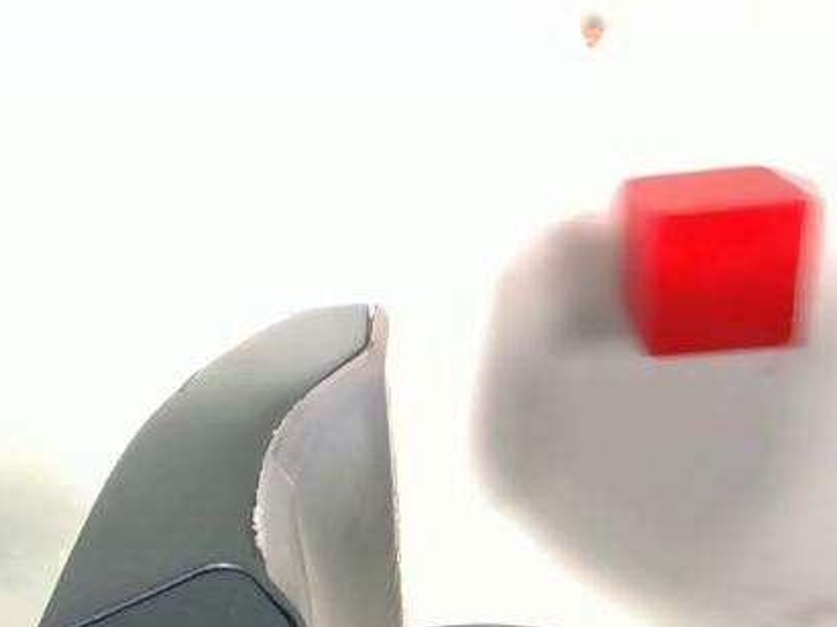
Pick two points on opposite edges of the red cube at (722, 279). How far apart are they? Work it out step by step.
Real size ~ 5.0 cm
Edge pixels: (715, 170), (728, 351)
Apparent size = sqrt((728 - 715)**2 + (351 - 170)**2) = 181 px
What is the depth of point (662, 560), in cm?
28.9
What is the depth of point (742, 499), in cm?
27.4
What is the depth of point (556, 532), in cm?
28.7
